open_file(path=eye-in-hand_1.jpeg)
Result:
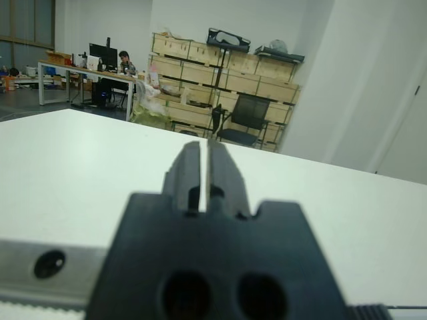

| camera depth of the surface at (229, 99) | 2.90m |
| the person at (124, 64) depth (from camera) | 3.52m |
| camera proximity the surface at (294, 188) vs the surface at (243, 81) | The surface at (294, 188) |
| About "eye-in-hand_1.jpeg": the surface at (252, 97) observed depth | 2.56m |
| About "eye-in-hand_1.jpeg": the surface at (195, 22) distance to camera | 3.13m |
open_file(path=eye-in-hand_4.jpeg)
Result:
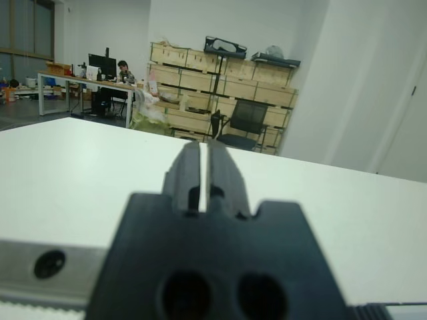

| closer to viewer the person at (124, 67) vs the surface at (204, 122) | The surface at (204, 122) |
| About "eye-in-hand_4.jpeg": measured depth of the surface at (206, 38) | 3.01m |
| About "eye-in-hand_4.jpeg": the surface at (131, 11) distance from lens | 3.59m |
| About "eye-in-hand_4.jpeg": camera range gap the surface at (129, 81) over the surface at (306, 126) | 0.96m |
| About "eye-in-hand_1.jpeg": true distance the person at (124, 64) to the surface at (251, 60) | 2.20m |
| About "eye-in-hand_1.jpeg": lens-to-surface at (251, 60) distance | 2.91m |
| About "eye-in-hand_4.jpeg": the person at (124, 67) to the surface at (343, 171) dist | 3.95m |
